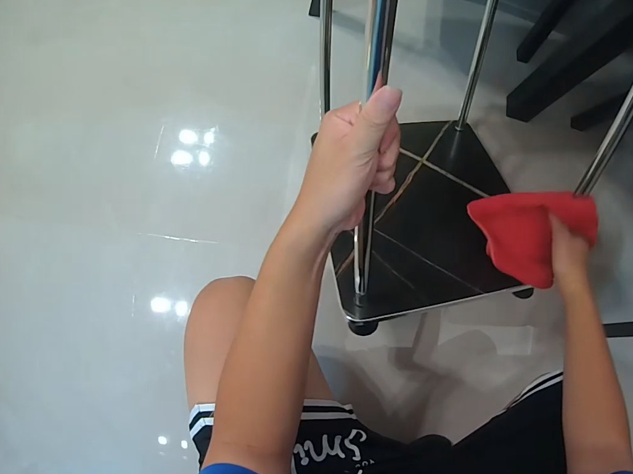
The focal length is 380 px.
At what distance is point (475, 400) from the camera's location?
0.70 metres

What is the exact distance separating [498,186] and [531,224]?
202mm

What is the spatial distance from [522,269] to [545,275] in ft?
0.11

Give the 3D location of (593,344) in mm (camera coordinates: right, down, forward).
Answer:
(321, 132, 346)

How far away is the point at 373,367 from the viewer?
27.80 inches

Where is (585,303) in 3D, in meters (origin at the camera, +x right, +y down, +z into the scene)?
(0.323, 0.084, 0.371)

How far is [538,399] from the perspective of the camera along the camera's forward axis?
546 mm

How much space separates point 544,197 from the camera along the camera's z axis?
0.41 meters

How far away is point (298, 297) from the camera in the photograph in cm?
30.2

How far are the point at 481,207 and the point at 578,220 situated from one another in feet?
0.47

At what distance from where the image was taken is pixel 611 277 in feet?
2.38

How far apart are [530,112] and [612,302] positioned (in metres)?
0.53

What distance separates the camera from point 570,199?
381 millimetres

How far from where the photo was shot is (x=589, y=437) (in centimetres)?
28.7

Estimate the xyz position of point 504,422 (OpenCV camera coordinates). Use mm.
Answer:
(282, 302, 495)

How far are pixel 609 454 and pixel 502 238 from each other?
0.32m

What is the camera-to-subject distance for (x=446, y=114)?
0.80 meters

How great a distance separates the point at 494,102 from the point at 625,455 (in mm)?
811
